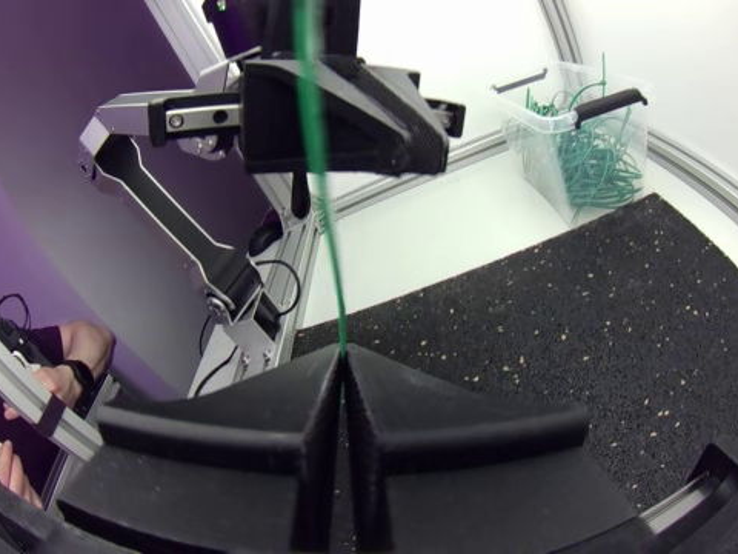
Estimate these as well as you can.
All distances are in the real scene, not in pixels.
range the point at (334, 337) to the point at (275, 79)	394 mm
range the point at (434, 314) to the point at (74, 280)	1381 mm
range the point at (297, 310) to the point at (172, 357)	1217 mm
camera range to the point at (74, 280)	1026 mm
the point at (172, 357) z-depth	1419 mm
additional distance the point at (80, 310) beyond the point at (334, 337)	555 mm
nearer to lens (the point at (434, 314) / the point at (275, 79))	the point at (275, 79)
